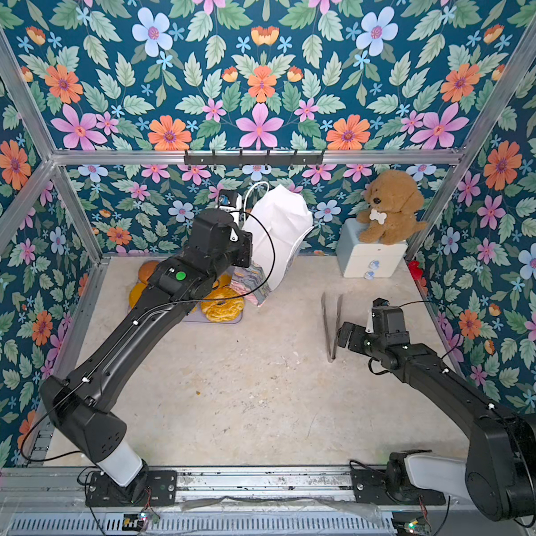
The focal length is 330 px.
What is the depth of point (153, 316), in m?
0.47
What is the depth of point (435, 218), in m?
1.10
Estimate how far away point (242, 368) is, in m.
0.95
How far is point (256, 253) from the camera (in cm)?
96.9
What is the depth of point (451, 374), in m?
0.56
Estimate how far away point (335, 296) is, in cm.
110.4
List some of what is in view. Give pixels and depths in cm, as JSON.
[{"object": "red strawberry toy", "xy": [414, 269], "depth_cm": 119.9}, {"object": "aluminium frame post", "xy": [439, 222], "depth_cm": 109.2}, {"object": "white drawer cabinet", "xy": [358, 259], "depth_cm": 108.5}, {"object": "brown plush dog", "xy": [394, 208], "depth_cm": 93.1}]
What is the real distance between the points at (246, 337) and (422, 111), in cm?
78.7
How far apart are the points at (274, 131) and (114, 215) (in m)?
0.60
